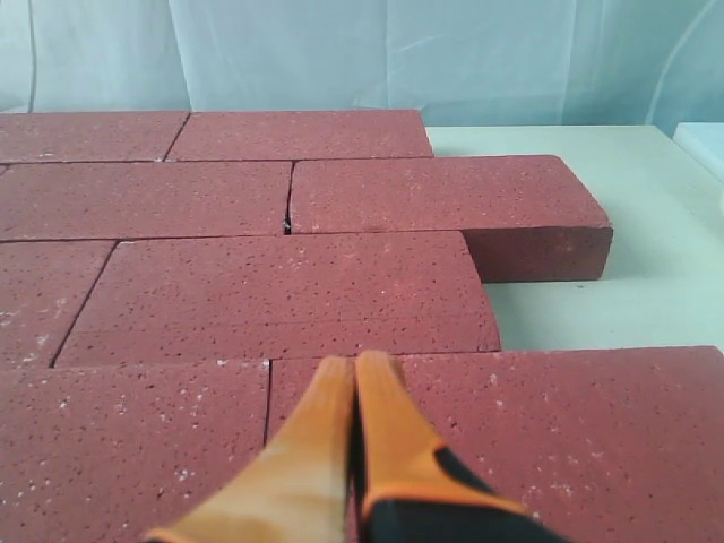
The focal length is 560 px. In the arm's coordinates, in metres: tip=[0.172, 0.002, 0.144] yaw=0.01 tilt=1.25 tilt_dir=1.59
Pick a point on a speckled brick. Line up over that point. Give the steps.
Speckled brick: pixel (46, 277)
Going straight down, the gripper lands: below the picture
Error right in the picture ≈ -0.195 m
Error up in the picture ≈ 0.187 m
Picture right, in the arm's axes = (cos(yaw), sin(yaw)) = (cos(0.01), sin(0.01)) = (1.000, 0.010)
Picture up, in the arm's axes = (-sin(yaw), cos(yaw)) = (-0.010, 1.000)
Move = error right × picture right + error up × picture up = -0.195 × (1.000, 0.010) + 0.187 × (-0.010, 1.000) = (-0.197, 0.185) m
Goal = tip + move = (0.172, 0.002) + (-0.197, 0.185) = (-0.025, 0.187) m
Length of the move = √((-0.197)² + 0.185²) = 0.270 m
Already lined up (within 0.02 m)? 0.270 ≥ 0.02, so no
